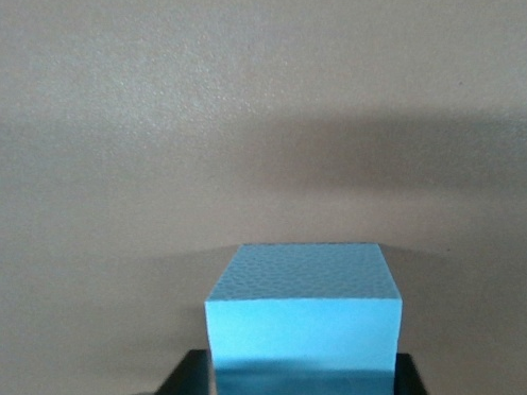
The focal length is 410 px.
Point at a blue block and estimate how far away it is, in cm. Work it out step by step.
Position in the image: (304, 315)
Endpoints: (213, 354), (396, 352)
Size in the image = sqrt((396 - 213)**2 + (354 - 352)**2) = 183 px
Actual size ~ 5.4 cm
Depth = focal length * actual size / size in the image = 410 * 5.4 / 183 = 12.1 cm
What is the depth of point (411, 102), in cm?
16.1
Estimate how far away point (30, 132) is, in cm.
16.1
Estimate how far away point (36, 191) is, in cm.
16.7
